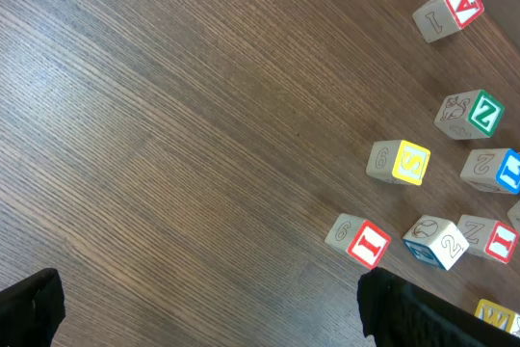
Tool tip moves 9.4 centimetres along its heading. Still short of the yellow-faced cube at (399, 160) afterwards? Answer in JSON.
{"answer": true}
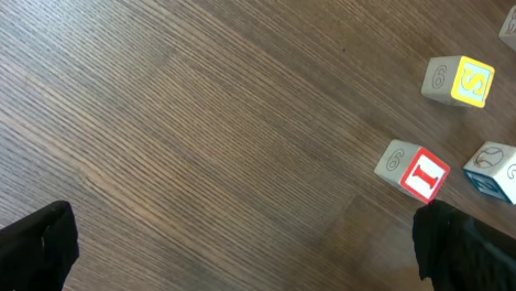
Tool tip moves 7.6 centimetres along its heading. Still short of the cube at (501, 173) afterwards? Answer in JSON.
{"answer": true}
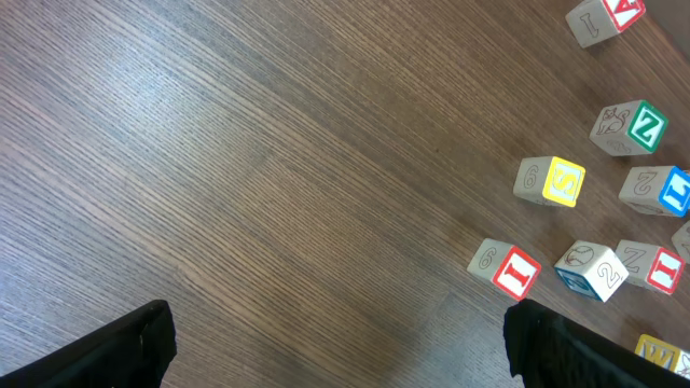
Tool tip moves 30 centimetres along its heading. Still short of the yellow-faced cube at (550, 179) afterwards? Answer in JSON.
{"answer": false}
